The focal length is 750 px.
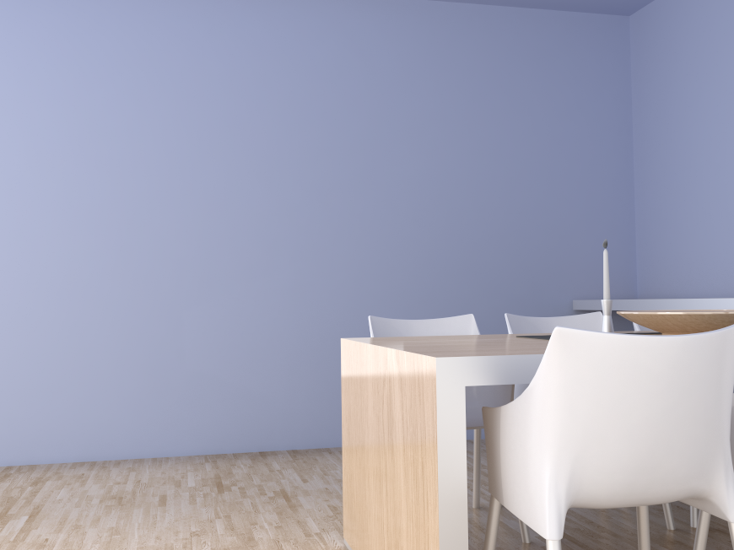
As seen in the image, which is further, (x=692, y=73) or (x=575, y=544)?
(x=692, y=73)

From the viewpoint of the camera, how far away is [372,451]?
7.33ft

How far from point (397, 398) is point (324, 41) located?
3.02 metres

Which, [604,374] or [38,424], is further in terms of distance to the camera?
[38,424]

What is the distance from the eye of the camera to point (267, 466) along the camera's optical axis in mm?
3857

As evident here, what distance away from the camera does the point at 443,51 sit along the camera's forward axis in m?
4.63

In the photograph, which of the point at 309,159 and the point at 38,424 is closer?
the point at 38,424

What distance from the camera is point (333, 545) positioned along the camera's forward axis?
260 cm

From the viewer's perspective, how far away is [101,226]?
4089 millimetres

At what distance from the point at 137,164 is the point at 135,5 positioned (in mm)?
903

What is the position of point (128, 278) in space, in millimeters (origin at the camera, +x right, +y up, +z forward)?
(-1322, -21, 4113)

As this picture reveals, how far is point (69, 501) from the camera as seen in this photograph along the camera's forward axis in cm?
320

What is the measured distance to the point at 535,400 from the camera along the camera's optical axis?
1567mm

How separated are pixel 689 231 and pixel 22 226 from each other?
3.76 m

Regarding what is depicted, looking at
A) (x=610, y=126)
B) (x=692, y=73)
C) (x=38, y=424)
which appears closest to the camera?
(x=38, y=424)

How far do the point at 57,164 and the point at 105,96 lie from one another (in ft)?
1.52

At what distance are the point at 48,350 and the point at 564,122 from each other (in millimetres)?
3386

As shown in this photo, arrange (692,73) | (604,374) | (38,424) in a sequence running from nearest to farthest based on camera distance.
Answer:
(604,374), (38,424), (692,73)

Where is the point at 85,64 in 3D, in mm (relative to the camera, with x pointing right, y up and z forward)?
(-1558, 1166, 4101)

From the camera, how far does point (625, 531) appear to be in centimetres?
275

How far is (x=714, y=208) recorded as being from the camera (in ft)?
13.8

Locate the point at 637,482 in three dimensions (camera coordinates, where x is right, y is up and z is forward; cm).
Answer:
(55, -42, 154)

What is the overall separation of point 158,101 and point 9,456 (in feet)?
6.86
